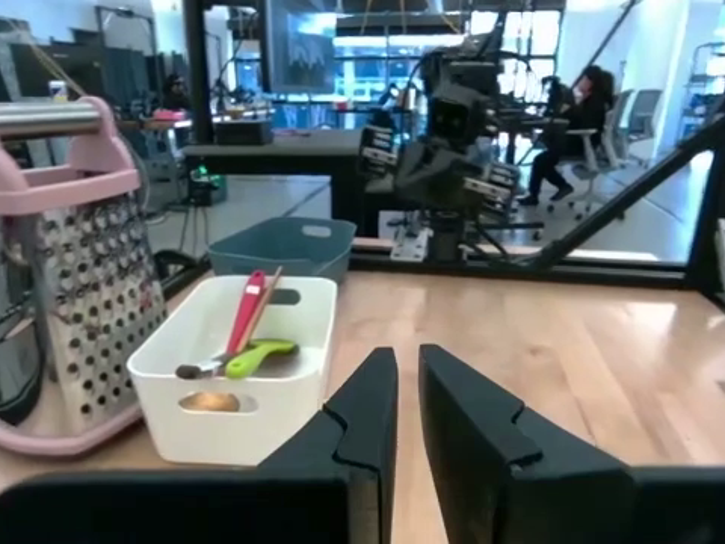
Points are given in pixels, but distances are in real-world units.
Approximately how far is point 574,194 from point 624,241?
1.161 metres

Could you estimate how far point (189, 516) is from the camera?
1.42 inches

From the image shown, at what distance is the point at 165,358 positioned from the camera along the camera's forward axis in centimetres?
40.1

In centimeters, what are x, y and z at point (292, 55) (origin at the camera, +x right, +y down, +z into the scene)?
(-15.8, -48.7, 110.0)

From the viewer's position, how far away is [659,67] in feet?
14.005

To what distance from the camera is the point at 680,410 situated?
1.410 ft

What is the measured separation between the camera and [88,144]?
15.23 inches

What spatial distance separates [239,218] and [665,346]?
324.2cm

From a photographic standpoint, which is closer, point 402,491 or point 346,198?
point 402,491

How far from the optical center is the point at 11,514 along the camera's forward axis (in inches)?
1.42

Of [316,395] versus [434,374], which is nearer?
[434,374]

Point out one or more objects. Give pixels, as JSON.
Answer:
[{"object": "seated person", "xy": [591, 108]}]

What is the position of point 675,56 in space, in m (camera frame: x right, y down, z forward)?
(2.662, -1.829, 4.167)

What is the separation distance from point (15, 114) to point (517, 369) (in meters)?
0.469

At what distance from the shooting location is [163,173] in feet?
14.523

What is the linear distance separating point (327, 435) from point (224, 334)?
452 millimetres

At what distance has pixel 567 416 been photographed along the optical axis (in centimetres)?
42.2

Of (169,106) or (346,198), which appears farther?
(169,106)
